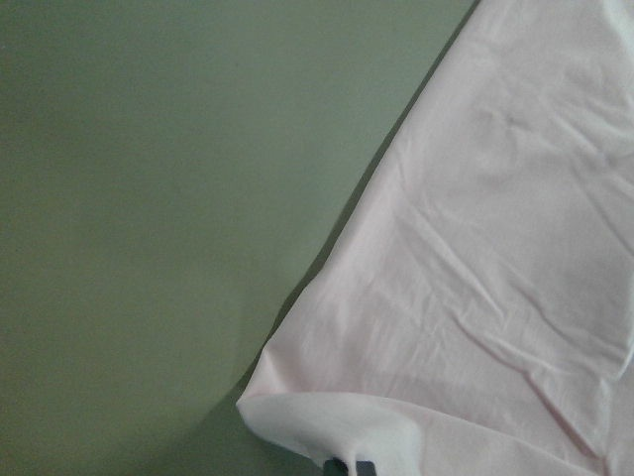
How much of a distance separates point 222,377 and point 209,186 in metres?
0.111

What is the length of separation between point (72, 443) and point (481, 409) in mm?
238

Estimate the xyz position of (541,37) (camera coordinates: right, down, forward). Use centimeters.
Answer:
(15.0, -13.7, 30.9)

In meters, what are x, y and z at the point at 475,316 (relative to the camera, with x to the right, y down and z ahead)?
(0.099, 0.048, 0.288)

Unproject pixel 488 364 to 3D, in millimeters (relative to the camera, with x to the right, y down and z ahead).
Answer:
(107, 77, 287)

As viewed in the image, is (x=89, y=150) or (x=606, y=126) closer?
(x=89, y=150)

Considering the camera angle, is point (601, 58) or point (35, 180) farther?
point (601, 58)

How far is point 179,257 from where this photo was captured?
0.267 meters

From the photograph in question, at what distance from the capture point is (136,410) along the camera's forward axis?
10.13 inches

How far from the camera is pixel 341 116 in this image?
288 mm

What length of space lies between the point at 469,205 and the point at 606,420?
0.166 meters

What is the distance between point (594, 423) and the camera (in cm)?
29.6

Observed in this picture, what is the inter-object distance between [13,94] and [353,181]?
0.201 meters

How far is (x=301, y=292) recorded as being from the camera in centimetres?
27.6

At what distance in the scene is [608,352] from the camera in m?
0.301

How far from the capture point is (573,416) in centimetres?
29.4

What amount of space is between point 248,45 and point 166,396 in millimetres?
213

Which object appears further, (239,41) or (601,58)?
(601,58)

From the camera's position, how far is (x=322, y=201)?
28.2 centimetres

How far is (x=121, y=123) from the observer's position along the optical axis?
267mm

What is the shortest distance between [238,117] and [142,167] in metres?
0.063
